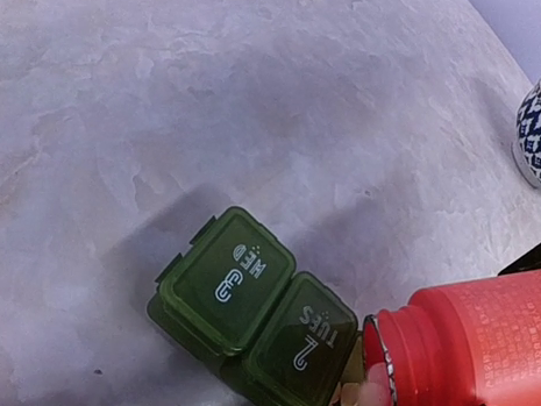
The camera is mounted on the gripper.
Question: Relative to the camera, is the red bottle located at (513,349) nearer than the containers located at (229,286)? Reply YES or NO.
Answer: YES

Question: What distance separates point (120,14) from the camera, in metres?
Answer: around 0.172 m

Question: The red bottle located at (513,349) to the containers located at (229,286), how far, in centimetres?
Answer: around 7.9 cm

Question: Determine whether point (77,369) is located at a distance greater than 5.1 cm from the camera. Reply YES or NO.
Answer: YES

